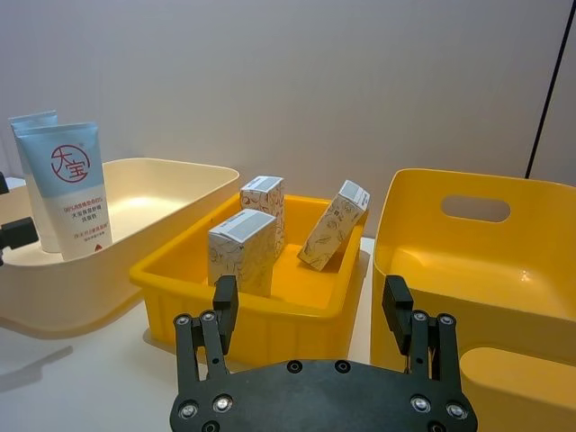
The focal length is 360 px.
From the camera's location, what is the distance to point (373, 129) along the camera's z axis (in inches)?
18.86

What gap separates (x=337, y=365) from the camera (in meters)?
0.12

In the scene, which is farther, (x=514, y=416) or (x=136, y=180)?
(x=136, y=180)

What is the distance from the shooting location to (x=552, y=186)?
1.324 feet

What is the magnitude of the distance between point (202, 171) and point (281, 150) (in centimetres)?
14.4

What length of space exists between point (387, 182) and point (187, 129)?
333 mm

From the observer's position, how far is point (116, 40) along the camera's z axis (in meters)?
0.57

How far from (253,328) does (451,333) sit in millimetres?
162

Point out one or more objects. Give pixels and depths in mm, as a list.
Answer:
- cartons (244, 253): 287 mm

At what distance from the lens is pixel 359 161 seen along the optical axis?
0.50 metres

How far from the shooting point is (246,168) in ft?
1.88

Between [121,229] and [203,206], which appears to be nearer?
[203,206]

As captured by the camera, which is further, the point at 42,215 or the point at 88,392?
the point at 42,215

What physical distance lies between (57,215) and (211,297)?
22.1cm

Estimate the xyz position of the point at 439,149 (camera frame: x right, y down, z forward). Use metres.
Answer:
(0.195, -0.086, 0.459)

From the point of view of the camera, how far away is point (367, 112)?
18.68 inches

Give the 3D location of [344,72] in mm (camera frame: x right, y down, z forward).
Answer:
(72, -190, 466)

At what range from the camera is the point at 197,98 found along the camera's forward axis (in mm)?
558
